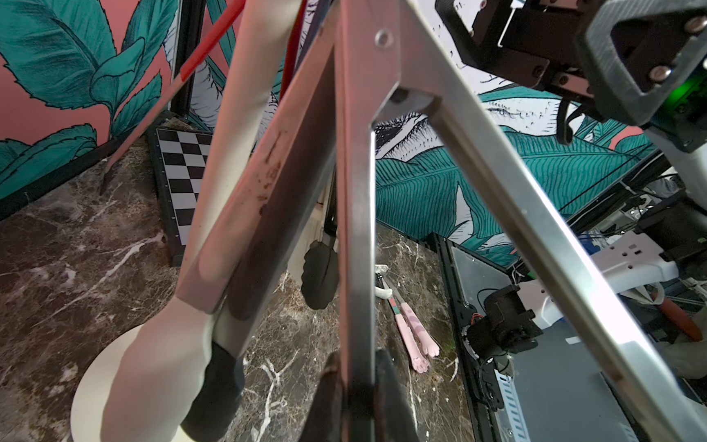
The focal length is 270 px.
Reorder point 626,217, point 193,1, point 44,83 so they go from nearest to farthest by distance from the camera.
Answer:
1. point 44,83
2. point 193,1
3. point 626,217

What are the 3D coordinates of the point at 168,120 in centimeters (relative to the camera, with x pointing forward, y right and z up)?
(58.1, -39.8, 20.3)

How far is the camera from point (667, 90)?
144mm

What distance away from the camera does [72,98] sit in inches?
15.64

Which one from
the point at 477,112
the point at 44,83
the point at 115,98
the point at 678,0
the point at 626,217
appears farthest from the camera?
the point at 626,217

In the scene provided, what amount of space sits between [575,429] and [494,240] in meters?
0.425

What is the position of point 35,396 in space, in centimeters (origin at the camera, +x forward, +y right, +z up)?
(25.9, -29.2, -15.1)

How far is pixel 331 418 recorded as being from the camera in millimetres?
67

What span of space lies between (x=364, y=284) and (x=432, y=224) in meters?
0.767

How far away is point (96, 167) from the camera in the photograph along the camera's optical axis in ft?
1.411

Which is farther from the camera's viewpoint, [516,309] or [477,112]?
[516,309]

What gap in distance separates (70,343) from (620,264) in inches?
27.31

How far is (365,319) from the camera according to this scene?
7.2cm

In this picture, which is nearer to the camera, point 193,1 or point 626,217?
point 193,1

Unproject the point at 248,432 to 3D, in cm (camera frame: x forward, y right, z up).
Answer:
(32.0, -11.8, -22.2)

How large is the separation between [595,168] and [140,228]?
37.23 inches

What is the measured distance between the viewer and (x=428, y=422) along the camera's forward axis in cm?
43.3

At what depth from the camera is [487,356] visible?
54.5 cm

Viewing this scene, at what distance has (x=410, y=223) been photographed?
80.5 cm

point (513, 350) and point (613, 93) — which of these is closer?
point (613, 93)

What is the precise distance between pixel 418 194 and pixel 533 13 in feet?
1.791

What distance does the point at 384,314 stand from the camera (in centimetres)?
52.7

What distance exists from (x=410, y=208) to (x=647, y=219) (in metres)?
0.462
